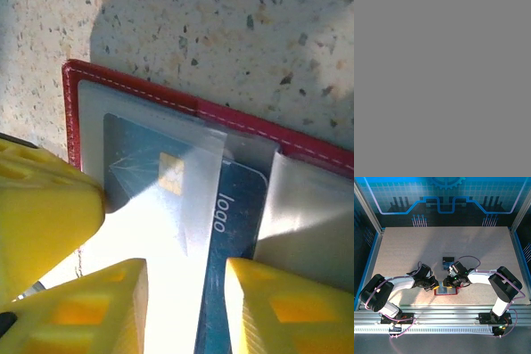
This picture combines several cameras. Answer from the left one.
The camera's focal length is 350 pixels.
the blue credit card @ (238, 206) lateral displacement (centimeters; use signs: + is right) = 1.3
